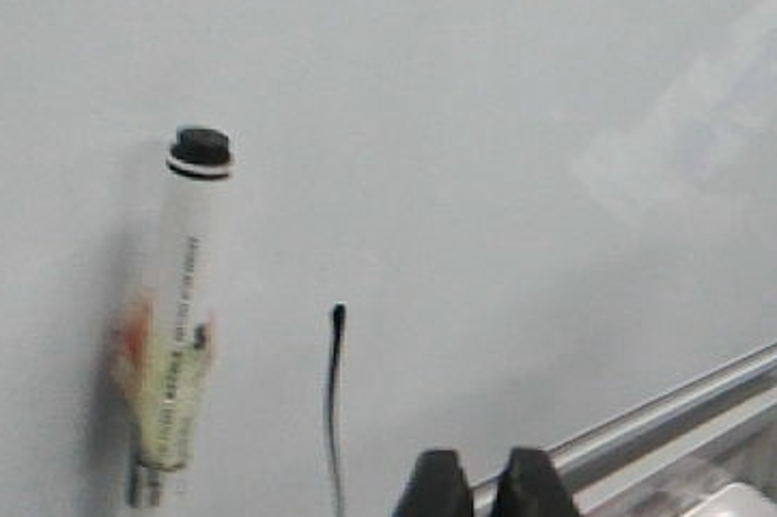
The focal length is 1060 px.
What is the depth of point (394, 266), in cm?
36.1
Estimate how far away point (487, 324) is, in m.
0.419
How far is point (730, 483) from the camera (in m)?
0.749
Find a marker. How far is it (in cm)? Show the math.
Pixel: (177, 352)
Endpoints: (138, 351), (208, 361)
Apparent size = √((208 - 138)² + (361 - 351)²) = 71 px
Real size ≈ 1.8 cm
Distance = focal length × real size / apparent size = 1060 × 1.8 / 71 = 26.9 cm
